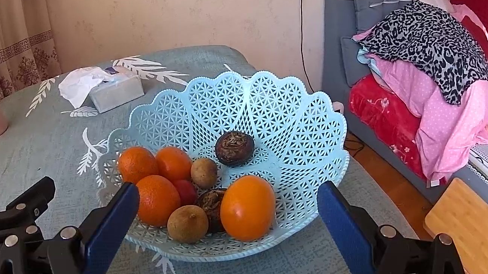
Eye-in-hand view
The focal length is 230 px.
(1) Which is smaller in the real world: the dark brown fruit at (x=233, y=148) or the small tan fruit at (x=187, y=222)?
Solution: small tan fruit
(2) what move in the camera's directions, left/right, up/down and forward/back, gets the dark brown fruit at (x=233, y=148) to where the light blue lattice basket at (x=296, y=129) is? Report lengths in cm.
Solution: right by 6.4, up by 1.7, forward by 0.8
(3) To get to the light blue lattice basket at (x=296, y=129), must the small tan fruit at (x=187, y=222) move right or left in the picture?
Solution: right
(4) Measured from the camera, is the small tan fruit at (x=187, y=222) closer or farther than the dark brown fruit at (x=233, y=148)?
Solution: closer
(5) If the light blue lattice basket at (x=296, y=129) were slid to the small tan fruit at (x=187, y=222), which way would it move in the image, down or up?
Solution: down
